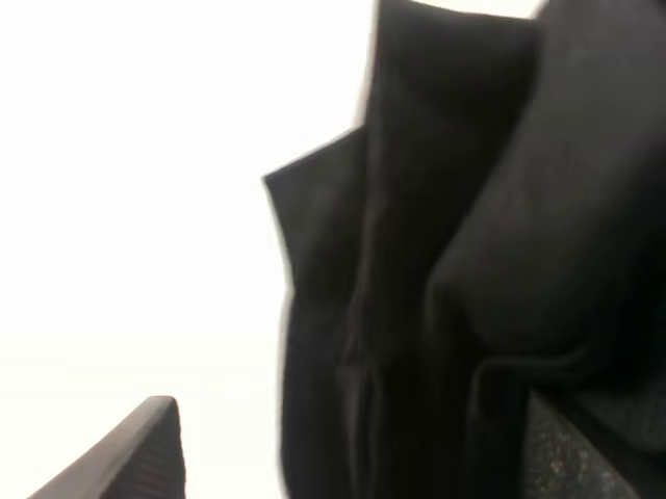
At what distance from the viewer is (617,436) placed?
0.325ft

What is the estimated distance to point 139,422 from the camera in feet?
0.338

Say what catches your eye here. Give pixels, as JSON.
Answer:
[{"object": "black cloth", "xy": [468, 208]}]

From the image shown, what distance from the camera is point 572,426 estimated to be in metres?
0.100

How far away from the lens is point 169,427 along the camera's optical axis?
4.30 inches

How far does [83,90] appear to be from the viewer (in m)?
0.305

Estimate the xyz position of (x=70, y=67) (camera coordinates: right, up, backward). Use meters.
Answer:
(-0.128, 0.089, -0.310)

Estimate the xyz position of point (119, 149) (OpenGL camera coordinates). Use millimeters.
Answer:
(-99, 47, -292)

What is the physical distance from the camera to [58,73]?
0.317 m

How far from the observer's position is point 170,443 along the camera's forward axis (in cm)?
11.0

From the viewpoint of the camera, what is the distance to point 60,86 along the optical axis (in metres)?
0.317
